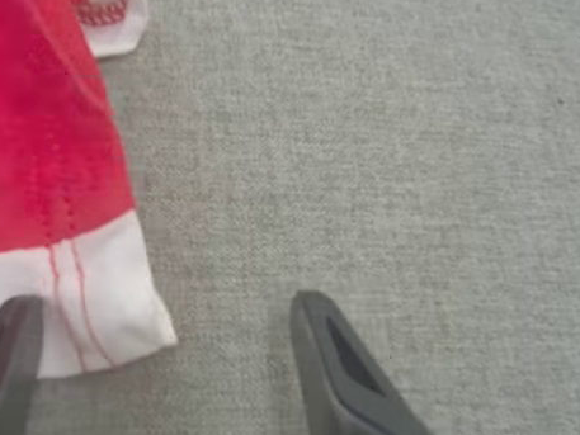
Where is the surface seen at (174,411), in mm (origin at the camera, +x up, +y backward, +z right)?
(-35, -106, -20)

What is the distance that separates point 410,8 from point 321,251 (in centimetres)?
8.0

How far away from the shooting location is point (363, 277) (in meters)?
0.131

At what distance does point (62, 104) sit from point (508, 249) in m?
0.099

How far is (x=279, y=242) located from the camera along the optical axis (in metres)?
0.128

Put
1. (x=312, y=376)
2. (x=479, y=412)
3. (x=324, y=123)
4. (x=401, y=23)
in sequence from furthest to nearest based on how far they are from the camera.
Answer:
(x=401, y=23), (x=324, y=123), (x=479, y=412), (x=312, y=376)

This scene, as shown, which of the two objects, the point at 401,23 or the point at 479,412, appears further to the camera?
the point at 401,23

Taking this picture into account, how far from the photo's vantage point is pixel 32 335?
0.313 feet

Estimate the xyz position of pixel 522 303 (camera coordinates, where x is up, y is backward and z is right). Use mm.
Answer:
(-19, -140, 49)

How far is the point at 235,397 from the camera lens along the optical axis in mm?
111

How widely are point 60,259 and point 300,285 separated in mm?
47

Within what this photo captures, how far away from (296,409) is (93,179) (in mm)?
57

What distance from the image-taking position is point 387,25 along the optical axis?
0.169 m

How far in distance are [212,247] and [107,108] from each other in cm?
3.3

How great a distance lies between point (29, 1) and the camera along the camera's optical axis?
0.348 feet

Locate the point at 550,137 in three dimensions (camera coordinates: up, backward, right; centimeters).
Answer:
(1.9, -16.7, 6.3)

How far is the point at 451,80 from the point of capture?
166mm

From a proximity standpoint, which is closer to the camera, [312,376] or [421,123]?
[312,376]

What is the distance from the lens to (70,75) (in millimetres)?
110

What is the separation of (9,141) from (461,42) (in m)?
0.118

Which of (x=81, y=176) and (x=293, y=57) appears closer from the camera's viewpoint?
(x=81, y=176)

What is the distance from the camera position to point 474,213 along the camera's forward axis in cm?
14.7

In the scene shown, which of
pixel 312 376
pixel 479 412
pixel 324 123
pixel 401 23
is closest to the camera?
pixel 312 376
